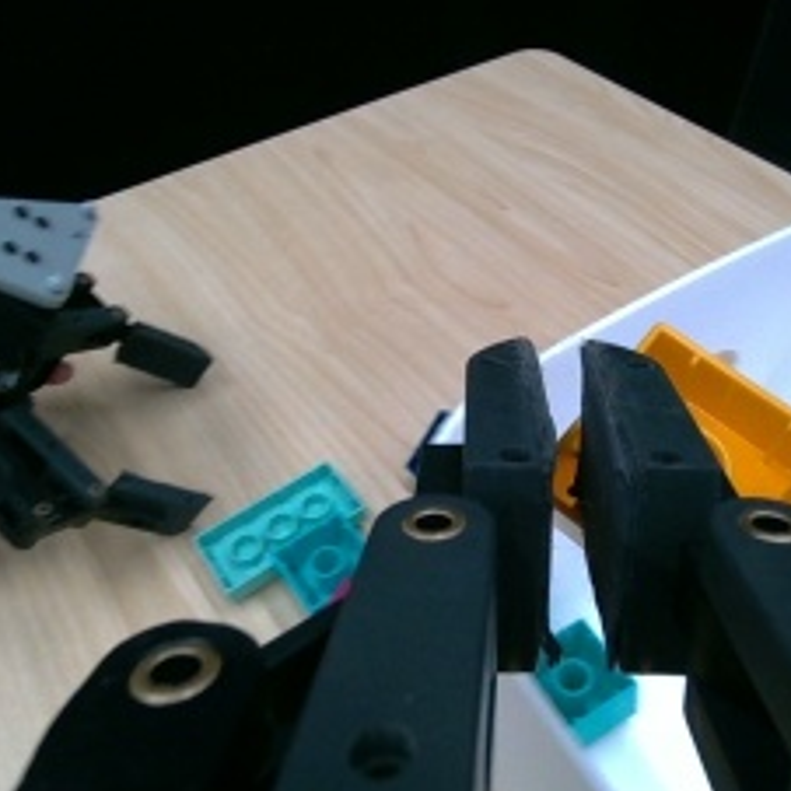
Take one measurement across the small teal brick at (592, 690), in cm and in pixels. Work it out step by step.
Real size ~ 2.6 cm
Opposite edges: (565, 654), (615, 721)
Size in pixels = sqrt((615 - 565)**2 + (721 - 654)**2) = 84 px
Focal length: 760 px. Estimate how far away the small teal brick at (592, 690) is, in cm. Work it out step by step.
Distance from the camera = focal length * real size / size in pixels = 760 * 2.6 / 84 = 23.5 cm
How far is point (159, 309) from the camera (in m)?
0.425
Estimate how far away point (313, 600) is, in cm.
28.8
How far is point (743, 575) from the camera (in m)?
0.064
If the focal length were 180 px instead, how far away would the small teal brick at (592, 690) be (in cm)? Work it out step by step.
Distance from the camera = focal length * real size / size in pixels = 180 * 2.6 / 84 = 5.6 cm
